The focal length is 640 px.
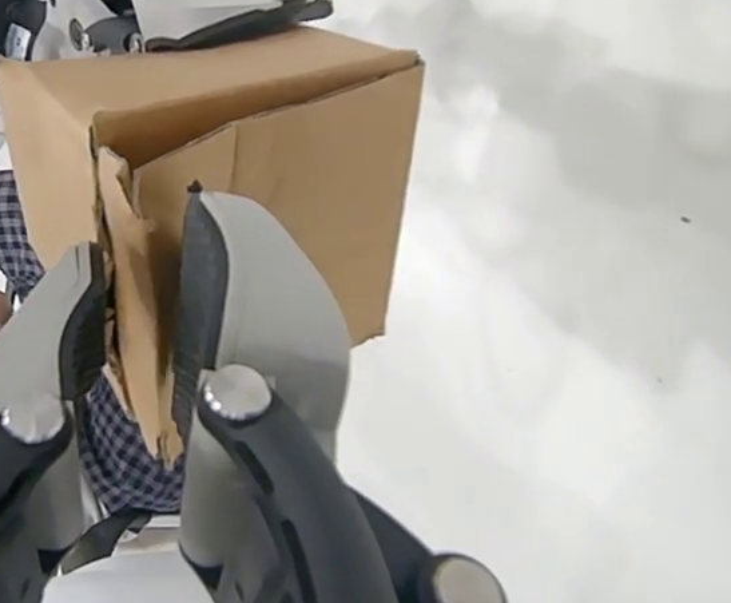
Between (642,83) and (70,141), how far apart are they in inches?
7.54

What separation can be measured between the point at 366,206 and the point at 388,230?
0.044 ft

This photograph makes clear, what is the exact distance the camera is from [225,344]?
0.099 metres

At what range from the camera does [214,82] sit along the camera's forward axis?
0.144m

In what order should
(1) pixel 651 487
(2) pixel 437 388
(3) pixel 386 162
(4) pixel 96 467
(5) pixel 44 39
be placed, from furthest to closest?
(4) pixel 96 467 > (2) pixel 437 388 > (1) pixel 651 487 > (5) pixel 44 39 > (3) pixel 386 162

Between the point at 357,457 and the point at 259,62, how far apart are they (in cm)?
29.7

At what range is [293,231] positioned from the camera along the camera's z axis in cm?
16.8

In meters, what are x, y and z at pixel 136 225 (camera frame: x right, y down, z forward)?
(-0.046, -0.015, 0.124)

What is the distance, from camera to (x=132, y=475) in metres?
0.878

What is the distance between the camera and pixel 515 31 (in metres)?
0.268

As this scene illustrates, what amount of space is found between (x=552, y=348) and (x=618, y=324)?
0.100 feet

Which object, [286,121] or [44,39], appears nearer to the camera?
[286,121]

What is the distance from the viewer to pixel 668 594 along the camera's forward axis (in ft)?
0.889

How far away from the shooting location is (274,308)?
10.3 centimetres

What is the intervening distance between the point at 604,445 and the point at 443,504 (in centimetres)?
10.7

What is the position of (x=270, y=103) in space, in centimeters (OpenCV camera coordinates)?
(-2.1, -4.6, 14.8)

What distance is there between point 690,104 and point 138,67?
17.4cm

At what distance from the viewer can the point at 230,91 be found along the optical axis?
0.141 metres

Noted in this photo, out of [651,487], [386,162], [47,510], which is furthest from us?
[651,487]

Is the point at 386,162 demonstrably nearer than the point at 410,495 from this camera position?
Yes

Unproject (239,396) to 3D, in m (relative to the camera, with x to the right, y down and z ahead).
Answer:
(-0.017, 0.013, 0.089)

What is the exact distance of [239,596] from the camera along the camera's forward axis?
0.086 meters

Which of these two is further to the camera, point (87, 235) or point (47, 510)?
point (87, 235)
